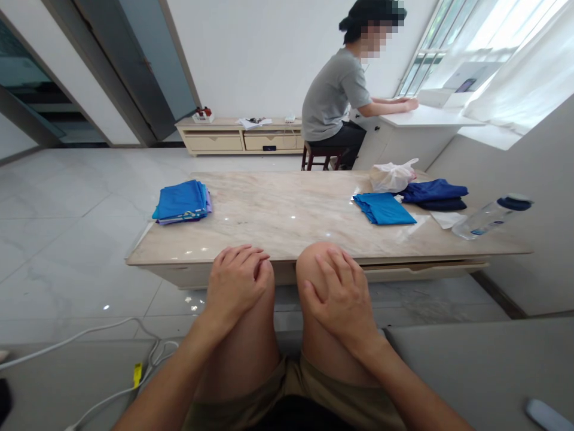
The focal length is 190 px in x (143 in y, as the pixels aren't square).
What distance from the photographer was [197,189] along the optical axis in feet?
2.48

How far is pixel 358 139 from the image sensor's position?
1359mm

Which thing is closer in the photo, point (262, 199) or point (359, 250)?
point (359, 250)

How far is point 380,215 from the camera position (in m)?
0.74

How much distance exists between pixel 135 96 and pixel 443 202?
3.25 metres

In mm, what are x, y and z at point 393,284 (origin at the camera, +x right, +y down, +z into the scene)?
(566, 491, 1002)

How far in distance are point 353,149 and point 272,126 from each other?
1.00 m

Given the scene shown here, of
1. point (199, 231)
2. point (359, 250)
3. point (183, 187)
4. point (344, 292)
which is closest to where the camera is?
point (344, 292)

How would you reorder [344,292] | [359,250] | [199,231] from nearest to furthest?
[344,292]
[359,250]
[199,231]

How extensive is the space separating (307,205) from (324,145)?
2.677 feet

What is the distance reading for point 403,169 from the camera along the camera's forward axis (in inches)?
31.76

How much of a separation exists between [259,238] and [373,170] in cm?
64.3

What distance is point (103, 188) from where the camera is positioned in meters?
1.68

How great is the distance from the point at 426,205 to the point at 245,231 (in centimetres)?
76.2

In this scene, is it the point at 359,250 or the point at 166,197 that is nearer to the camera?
the point at 359,250

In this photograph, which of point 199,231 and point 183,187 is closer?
point 199,231

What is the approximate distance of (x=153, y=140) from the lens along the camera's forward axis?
2.53 m

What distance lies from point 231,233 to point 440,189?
2.995 ft

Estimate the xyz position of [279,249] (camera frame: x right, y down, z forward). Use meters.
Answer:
(-0.025, 0.147, 0.612)

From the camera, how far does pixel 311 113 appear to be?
1.18m

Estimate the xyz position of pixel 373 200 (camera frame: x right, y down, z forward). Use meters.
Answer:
(0.368, -0.082, 0.803)

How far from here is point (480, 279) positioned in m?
0.98

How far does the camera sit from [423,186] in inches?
33.69
